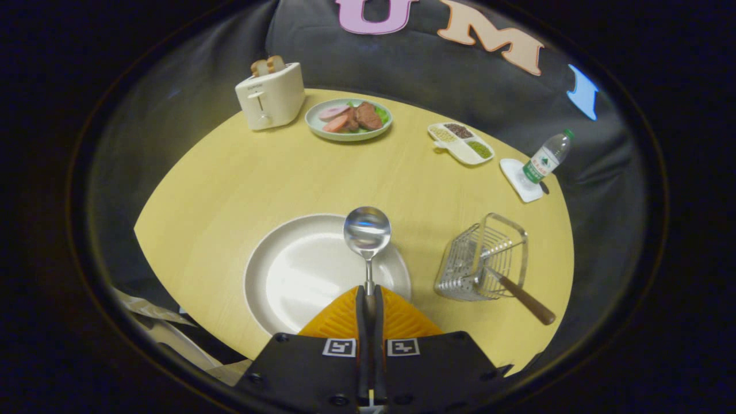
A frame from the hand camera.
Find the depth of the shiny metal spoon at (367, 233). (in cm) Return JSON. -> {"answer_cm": 16.9}
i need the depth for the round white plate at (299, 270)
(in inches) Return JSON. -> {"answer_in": 9.0}
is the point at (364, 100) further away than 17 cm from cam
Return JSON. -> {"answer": true}
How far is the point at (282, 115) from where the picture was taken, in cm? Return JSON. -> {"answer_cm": 34.9}
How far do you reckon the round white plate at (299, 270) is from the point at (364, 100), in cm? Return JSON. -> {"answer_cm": 48.2}
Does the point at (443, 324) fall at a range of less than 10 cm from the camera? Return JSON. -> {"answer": false}
